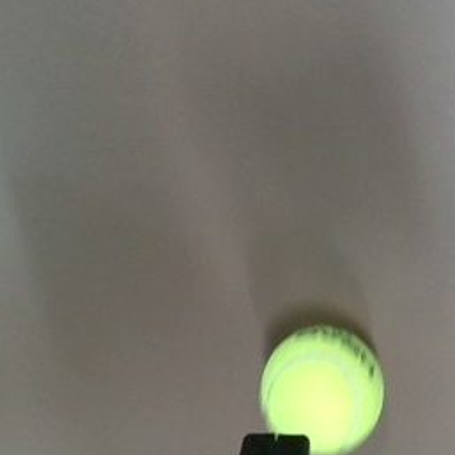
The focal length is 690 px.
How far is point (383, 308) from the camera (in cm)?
38.0
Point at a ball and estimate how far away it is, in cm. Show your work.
Location: (321, 383)
Opposite edges: (261, 392), (383, 392)
Apparent size = 383 - 261 = 122 px
Real size ≈ 6.3 cm
Depth = focal length × real size / apparent size = 690 × 6.3 / 122 = 35.6 cm
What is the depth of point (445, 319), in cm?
37.3
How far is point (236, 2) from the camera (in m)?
0.353
